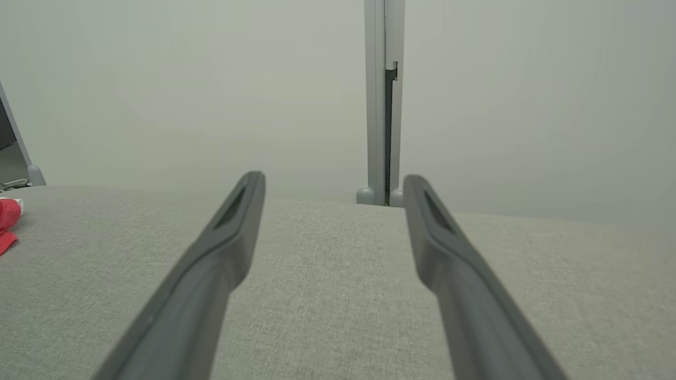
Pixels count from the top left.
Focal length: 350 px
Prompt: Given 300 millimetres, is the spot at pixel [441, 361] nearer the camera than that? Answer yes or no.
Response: Yes.

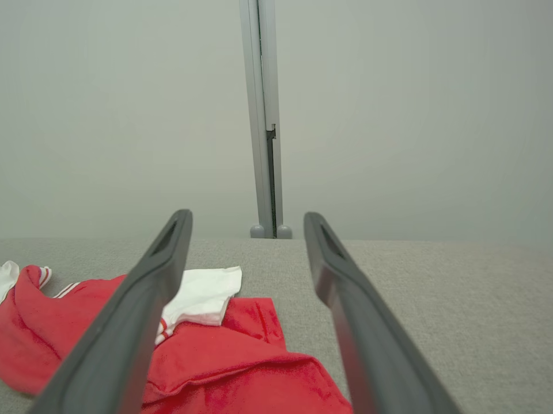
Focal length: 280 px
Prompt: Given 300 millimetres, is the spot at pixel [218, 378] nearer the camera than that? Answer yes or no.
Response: Yes.

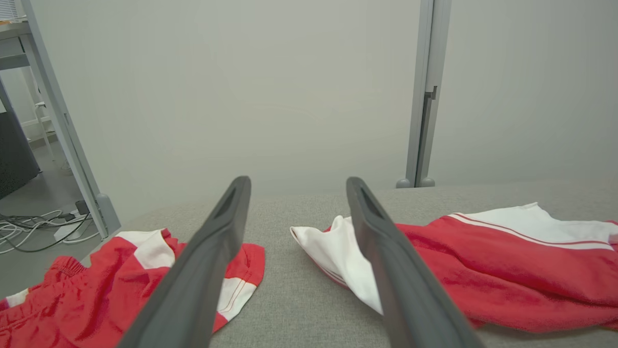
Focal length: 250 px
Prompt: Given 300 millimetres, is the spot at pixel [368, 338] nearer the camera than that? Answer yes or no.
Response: Yes.

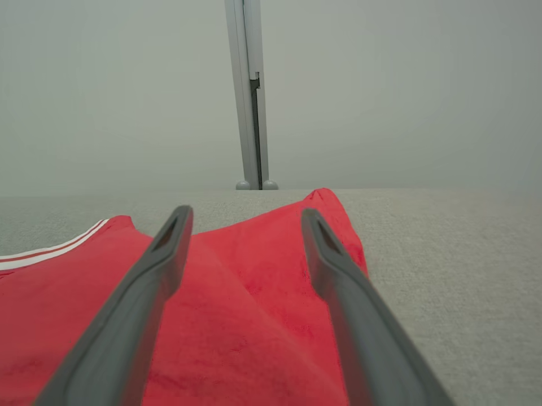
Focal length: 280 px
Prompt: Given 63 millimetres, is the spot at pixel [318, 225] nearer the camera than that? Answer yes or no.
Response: No.

